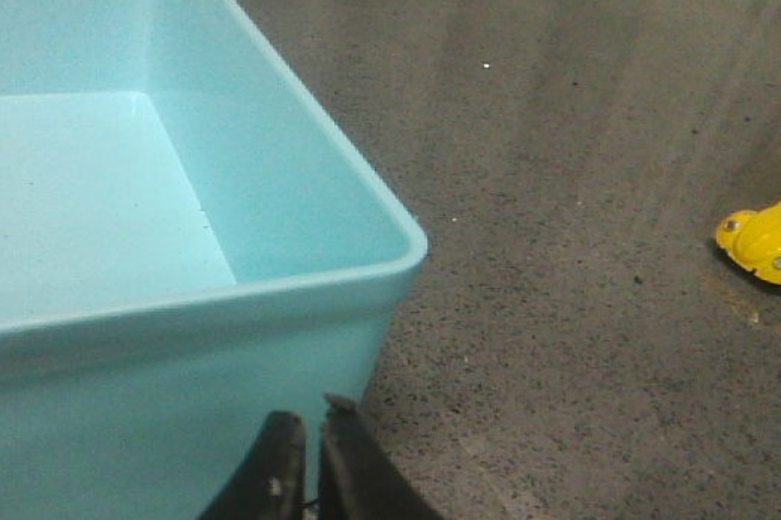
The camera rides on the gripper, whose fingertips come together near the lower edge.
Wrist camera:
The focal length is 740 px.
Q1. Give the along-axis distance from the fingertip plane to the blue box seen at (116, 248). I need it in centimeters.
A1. approx. 20.6 cm

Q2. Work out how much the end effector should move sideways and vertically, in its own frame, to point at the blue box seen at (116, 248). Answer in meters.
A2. 0.080 m left, 0.022 m down

